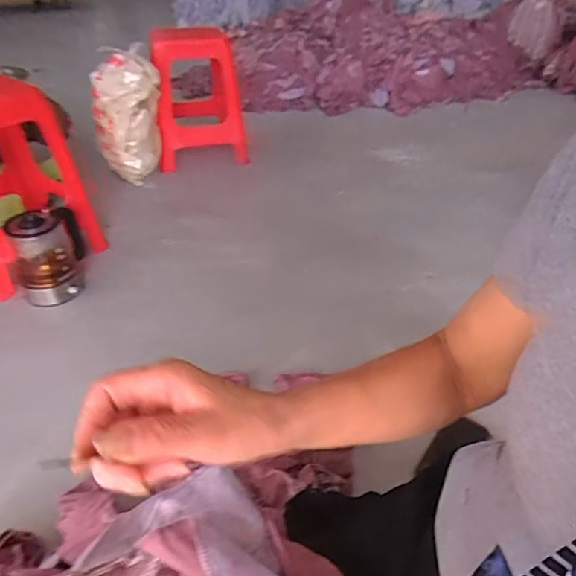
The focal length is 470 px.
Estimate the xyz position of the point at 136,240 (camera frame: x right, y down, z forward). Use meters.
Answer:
(-0.432, -0.135, 1.349)

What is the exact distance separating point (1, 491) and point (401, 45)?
8.781ft

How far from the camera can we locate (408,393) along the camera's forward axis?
35.3 centimetres

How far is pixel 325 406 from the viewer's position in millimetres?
312

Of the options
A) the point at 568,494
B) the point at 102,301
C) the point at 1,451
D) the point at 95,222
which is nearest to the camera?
the point at 568,494

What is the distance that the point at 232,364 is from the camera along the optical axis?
112.5 cm

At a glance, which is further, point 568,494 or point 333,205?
point 333,205

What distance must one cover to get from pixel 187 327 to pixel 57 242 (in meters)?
0.349

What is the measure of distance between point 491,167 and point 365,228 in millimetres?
672

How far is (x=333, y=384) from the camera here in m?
0.328

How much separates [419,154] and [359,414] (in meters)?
1.692

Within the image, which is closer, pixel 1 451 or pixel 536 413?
pixel 536 413

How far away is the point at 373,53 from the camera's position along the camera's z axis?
255.1 centimetres

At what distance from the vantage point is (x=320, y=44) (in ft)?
8.581

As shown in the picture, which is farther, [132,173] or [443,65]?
[443,65]

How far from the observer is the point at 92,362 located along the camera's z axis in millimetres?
1013

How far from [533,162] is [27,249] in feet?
5.631

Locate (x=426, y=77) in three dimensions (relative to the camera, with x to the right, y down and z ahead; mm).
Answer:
(705, -1072, 2403)

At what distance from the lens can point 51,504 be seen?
814 millimetres

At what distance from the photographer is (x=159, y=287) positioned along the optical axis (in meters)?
1.233

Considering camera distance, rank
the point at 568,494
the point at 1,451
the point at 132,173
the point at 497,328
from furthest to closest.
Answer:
the point at 132,173, the point at 1,451, the point at 497,328, the point at 568,494

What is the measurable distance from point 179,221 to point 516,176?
1.219 m

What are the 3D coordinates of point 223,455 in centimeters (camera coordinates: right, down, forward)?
(-3.6, 9.3, 26.2)
